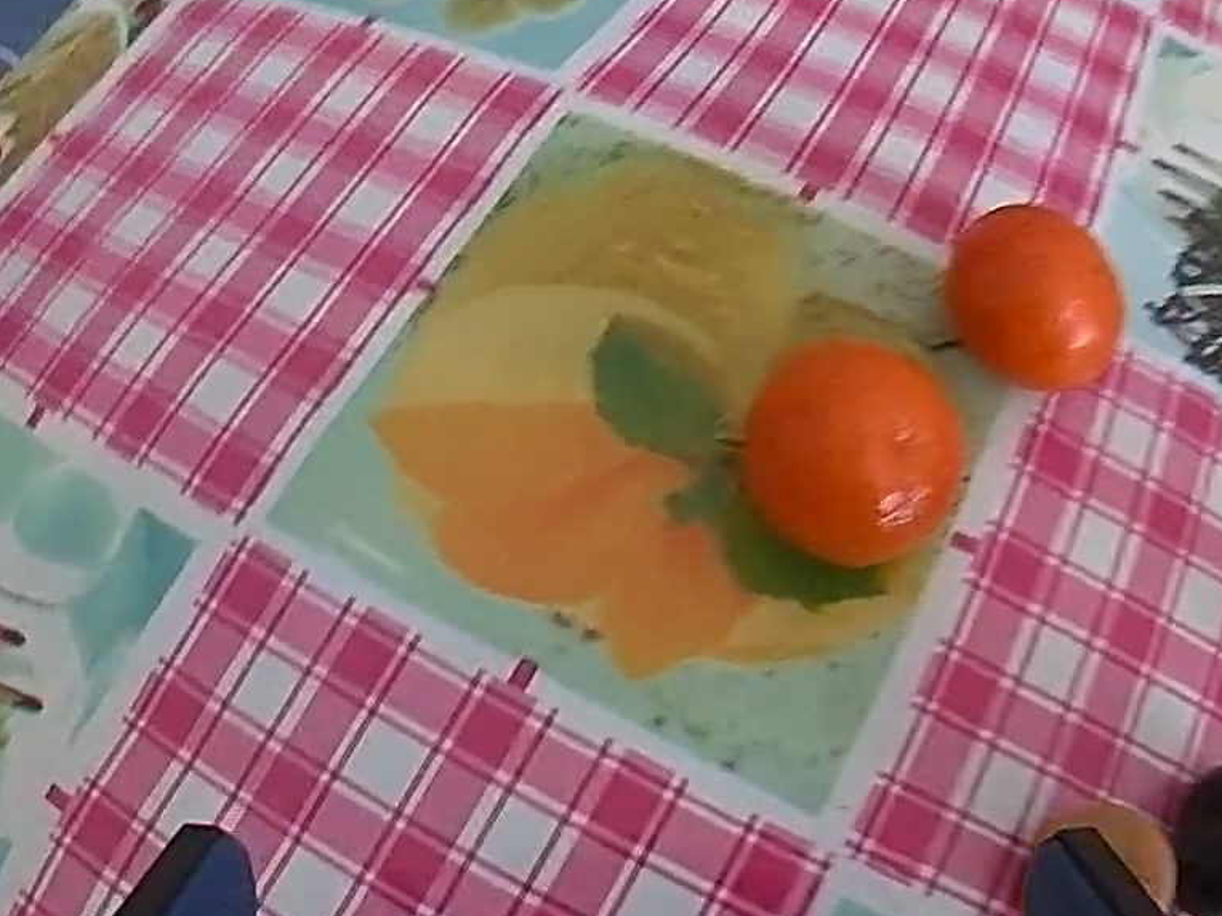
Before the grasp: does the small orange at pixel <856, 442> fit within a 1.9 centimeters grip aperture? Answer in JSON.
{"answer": false}
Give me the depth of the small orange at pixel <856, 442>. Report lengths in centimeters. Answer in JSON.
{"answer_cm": 15.0}
